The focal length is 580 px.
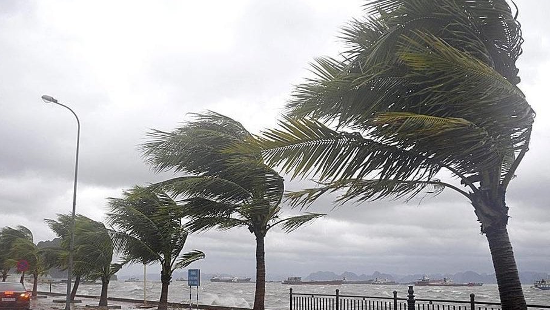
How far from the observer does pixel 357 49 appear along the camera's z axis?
29.5ft

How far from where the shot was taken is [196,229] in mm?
16720

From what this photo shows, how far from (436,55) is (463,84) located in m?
0.53

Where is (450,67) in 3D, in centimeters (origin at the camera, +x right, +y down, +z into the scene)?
(201, -100, 666)

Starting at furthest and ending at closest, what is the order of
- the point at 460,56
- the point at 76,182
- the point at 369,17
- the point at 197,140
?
the point at 76,182 > the point at 197,140 > the point at 369,17 > the point at 460,56

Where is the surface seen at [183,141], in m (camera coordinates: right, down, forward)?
(-2.67, -0.39, 16.97)

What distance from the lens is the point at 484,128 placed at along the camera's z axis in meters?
7.03

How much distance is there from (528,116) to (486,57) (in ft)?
3.52

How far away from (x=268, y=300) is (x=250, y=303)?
12.4ft

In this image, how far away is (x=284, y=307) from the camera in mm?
58634

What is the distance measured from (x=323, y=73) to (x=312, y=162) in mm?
2145

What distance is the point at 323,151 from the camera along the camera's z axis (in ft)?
24.9

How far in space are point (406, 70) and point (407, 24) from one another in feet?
1.97

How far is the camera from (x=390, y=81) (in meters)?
7.90

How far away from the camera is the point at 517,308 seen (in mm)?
7056

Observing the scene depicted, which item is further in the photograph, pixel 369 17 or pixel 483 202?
pixel 369 17

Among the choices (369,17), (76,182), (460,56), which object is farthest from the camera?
(76,182)

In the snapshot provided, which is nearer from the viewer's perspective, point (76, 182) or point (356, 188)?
point (356, 188)

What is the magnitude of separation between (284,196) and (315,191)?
54 centimetres

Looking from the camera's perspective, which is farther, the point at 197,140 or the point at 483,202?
the point at 197,140

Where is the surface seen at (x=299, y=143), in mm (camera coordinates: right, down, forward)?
(314, -146, 7399)

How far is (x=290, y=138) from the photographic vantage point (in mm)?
7252

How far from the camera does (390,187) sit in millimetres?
7714
